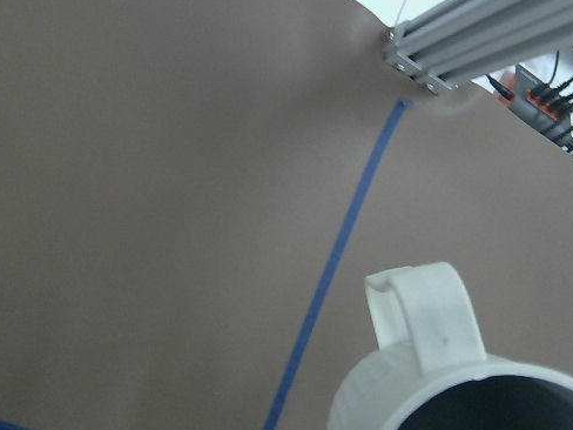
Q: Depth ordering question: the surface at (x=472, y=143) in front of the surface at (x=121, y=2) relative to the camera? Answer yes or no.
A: No.
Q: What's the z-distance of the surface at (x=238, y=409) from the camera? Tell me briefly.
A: 426 mm or so.
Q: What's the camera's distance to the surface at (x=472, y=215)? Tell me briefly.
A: Around 503 mm.
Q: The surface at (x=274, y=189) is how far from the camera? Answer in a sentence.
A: It's roughly 437 mm from the lens.
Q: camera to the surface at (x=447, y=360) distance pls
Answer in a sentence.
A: The surface at (x=447, y=360) sits about 159 mm away.
